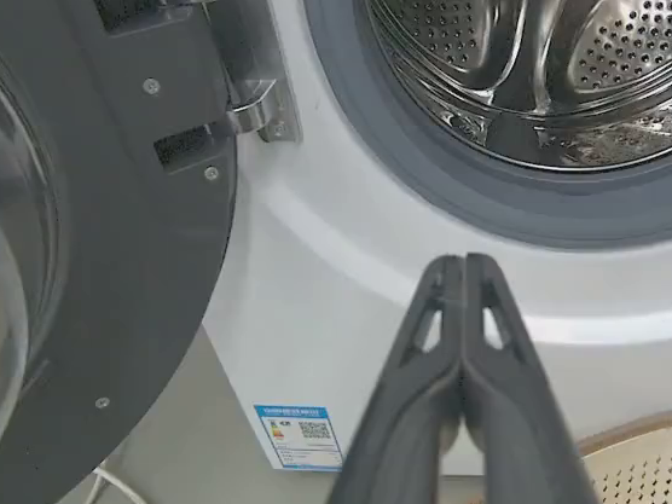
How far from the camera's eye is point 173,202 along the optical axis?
0.363 metres

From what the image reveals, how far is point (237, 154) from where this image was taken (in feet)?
1.261

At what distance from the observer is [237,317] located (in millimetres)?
511

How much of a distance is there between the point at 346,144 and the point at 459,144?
3.94 inches

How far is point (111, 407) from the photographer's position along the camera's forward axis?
0.404 m

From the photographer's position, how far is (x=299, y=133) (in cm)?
41.3

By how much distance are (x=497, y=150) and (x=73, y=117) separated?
0.294m

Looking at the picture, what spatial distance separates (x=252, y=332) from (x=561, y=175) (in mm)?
285

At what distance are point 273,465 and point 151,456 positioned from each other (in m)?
0.174

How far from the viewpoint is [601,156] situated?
441 millimetres

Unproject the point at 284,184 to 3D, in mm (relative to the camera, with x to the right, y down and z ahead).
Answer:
(-34, -47, 438)

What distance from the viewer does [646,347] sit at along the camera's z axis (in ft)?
1.383

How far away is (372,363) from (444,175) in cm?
18.3

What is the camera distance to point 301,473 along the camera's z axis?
0.672 metres

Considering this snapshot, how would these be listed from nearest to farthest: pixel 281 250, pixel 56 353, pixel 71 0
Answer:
pixel 71 0 → pixel 56 353 → pixel 281 250

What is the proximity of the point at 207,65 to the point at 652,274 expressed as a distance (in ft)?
1.065

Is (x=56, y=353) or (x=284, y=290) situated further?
(x=284, y=290)

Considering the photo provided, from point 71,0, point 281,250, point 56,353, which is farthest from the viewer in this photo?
point 281,250

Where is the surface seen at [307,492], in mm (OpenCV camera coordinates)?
(-31, 259, 651)

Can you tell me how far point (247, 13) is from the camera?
0.367 meters

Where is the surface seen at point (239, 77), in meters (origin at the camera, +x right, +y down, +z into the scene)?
(-0.056, -0.106, 0.389)

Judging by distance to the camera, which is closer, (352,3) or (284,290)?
(352,3)

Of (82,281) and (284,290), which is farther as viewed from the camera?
(284,290)
